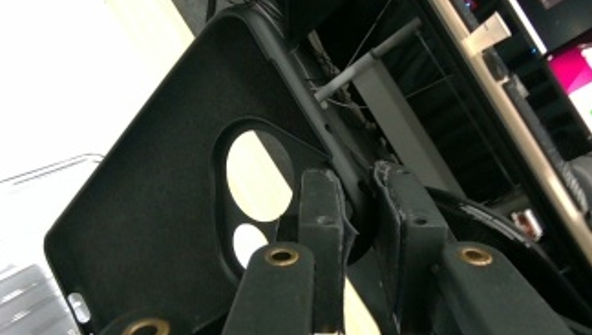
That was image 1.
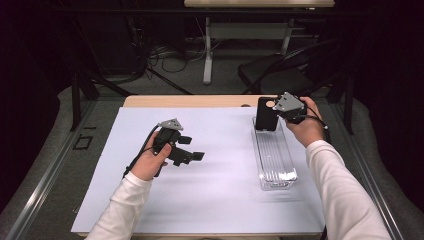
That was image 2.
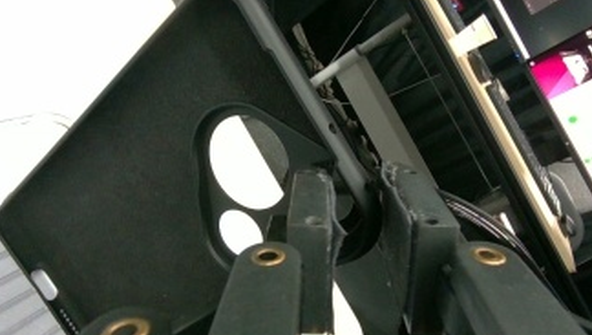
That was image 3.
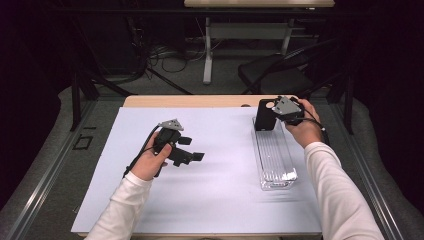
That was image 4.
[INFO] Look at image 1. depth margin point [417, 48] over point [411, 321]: 150 centimetres
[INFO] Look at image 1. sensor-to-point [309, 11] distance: 163 centimetres
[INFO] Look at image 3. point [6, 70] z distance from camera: 23 centimetres
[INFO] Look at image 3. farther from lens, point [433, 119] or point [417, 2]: Point [433, 119]
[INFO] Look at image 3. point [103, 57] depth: 28 centimetres
